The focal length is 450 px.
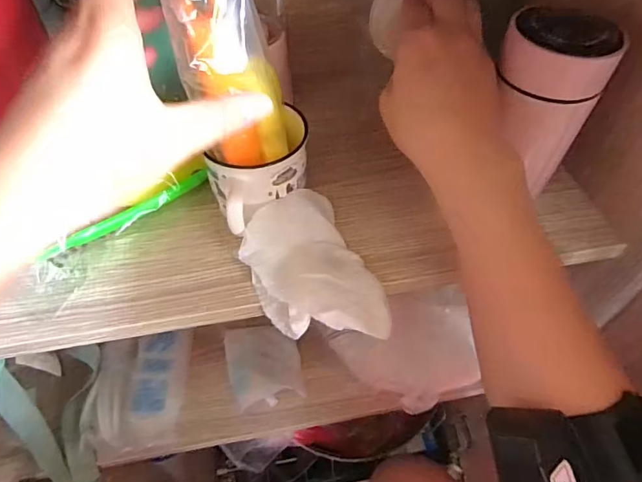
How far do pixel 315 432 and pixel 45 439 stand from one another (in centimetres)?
30.8

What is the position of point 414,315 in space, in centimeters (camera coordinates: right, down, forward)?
(9.8, 7.8, 48.1)

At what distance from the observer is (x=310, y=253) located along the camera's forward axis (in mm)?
298

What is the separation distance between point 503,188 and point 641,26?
155mm

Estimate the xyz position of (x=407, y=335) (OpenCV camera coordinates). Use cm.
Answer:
(9.0, 9.9, 48.0)

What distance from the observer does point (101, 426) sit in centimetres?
45.2

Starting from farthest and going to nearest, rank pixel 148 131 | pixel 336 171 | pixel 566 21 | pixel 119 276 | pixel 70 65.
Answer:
1. pixel 336 171
2. pixel 119 276
3. pixel 566 21
4. pixel 148 131
5. pixel 70 65

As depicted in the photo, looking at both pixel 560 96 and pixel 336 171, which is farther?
pixel 336 171

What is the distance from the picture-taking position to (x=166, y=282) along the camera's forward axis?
296 millimetres

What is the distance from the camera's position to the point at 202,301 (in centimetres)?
29.0

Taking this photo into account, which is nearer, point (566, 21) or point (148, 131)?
point (148, 131)

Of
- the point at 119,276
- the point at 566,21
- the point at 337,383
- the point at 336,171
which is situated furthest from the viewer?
the point at 337,383

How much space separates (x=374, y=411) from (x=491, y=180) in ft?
1.143

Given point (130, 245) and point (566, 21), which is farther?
point (130, 245)

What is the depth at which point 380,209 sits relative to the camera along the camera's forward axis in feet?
1.112

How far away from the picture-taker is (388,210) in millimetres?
338

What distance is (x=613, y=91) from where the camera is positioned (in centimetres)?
30.7

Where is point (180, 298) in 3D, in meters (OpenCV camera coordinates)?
(-0.092, 0.037, 0.290)

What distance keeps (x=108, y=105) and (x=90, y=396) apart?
1.309 feet

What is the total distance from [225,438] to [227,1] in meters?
0.432

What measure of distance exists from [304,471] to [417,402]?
281 mm

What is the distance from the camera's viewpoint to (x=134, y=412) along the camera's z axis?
0.469 meters

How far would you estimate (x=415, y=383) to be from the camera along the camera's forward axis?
462 mm
